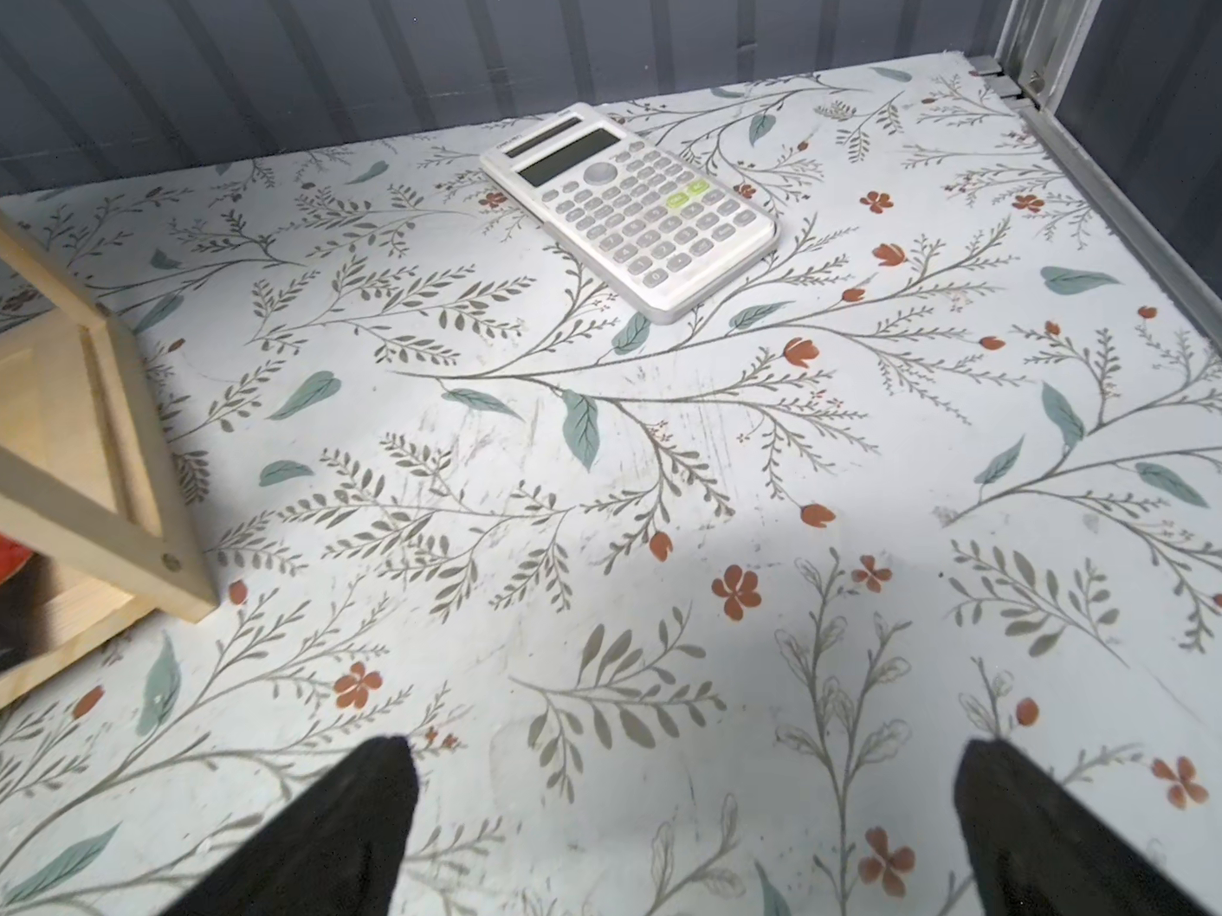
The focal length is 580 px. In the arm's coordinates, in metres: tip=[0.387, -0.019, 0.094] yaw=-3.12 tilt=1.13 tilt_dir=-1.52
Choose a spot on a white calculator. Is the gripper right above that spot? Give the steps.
White calculator: pixel (632, 207)
Going straight down, the gripper lands at: (712, 834)
Gap right in the image ≈ -0.035 m
Gap up in the image ≈ 0.251 m
Image right, in the arm's axes = (cos(yaw), sin(yaw)) = (cos(-3.12), sin(-3.12)) = (-1.000, -0.022)
Image up, in the arm's axes = (-sin(yaw), cos(yaw)) = (0.022, -1.000)
Move = gap right × image right + gap up × image up = -0.035 × (-1.000, -0.022) + 0.251 × (0.022, -1.000) = (0.041, -0.250) m
New position = tip + move = (0.387, -0.019) + (0.041, -0.250) = (0.428, -0.269) m
Distance to move = √(0.041² + (-0.250)²) = 0.253 m
Lined up (within 0.02 m)? 0.253 ≥ 0.02, so no
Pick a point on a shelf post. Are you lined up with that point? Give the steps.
Shelf post: pixel (64, 502)
Going straight down, the gripper lands at: (712, 834)
Gap right in the image ≈ -0.180 m
Gap up in the image ≈ 0.069 m
Image right, in the arm's axes = (cos(yaw), sin(yaw)) = (cos(-3.12), sin(-3.12)) = (-1.000, -0.022)
Image up, in the arm's axes = (-sin(yaw), cos(yaw)) = (0.022, -1.000)
Move = gap right × image right + gap up × image up = -0.180 × (-1.000, -0.022) + 0.069 × (0.022, -1.000) = (0.182, -0.065) m
New position = tip + move = (0.387, -0.019) + (0.182, -0.065) = (0.569, -0.084) m
Distance to move = √(0.182² + (-0.065)²) = 0.193 m
Lined up (within 0.02 m)? 0.193 ≥ 0.02, so no
